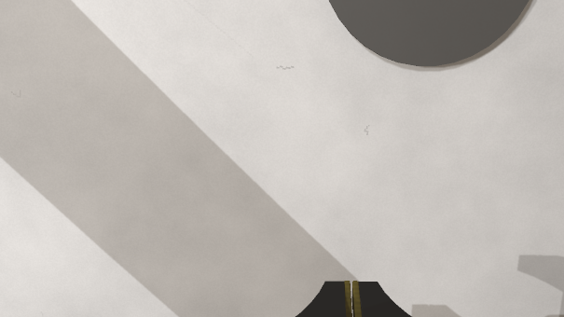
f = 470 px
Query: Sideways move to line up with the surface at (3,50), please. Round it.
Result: Left: 15 centimetres
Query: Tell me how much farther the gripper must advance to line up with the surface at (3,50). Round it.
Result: Approx. 8 centimetres
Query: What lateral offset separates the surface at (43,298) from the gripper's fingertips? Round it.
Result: Left: 15 centimetres
